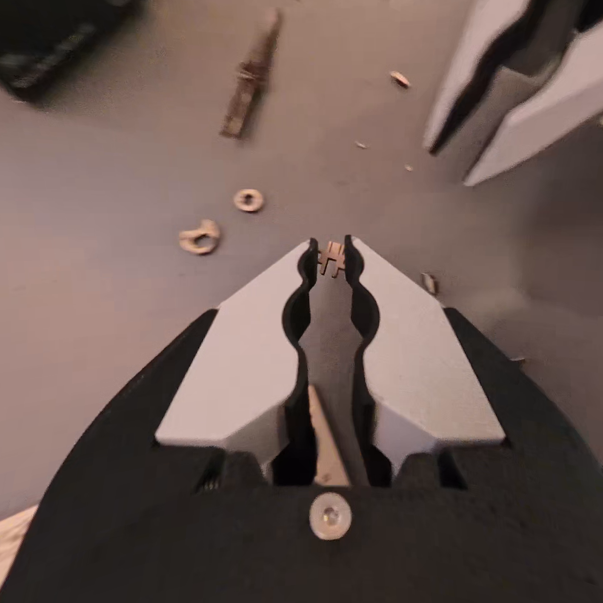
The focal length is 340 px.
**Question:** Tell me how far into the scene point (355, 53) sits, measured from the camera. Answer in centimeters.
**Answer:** 19.0 centimeters.

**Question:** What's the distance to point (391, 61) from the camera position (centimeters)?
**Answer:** 18.8 centimeters.

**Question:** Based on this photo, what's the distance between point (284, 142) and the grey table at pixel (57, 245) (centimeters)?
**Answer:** 12.7 centimeters.

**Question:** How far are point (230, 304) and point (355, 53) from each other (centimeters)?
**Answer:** 18.1 centimeters.

